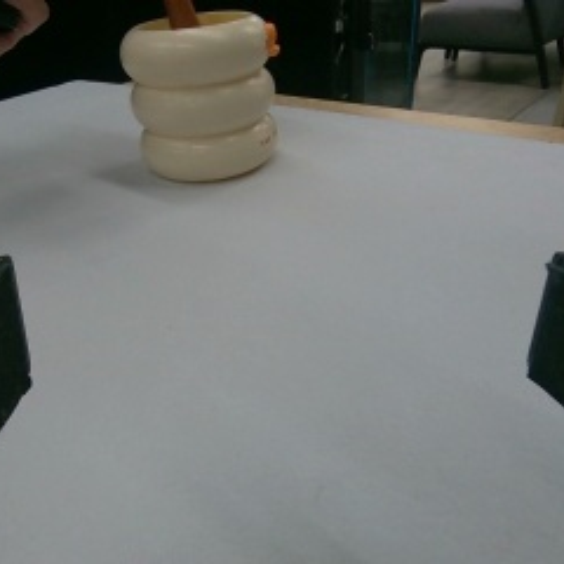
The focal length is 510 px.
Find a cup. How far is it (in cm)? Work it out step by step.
Location: (207, 99)
Opposite edges: (131, 90), (274, 93)
Size in pixels = √((274 - 131)² + (93 - 90)²) = 143 px
Real size ≈ 9.8 cm
Depth = focal length × real size / size in pixels = 510 × 9.8 / 143 = 35.0 cm
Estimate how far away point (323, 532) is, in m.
0.144
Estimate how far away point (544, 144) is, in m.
0.365
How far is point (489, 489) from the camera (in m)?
0.149
